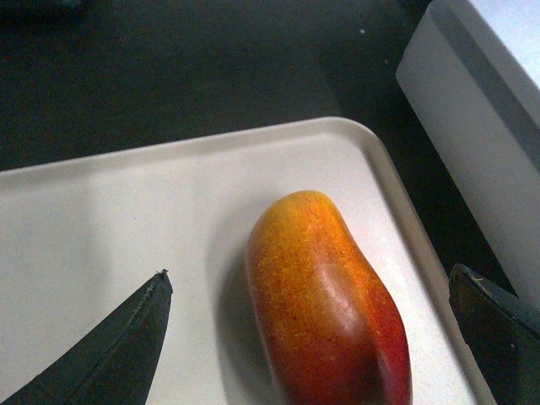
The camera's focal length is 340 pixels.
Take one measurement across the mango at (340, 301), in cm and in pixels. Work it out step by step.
Actual size ≈ 5.8 cm
Opposite edges: (257, 324), (386, 289)
Apparent size = √((386 − 257)² + (324 − 289)²) = 134 px
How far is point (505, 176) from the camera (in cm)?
17.0
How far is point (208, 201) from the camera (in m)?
0.208
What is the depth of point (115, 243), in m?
0.192
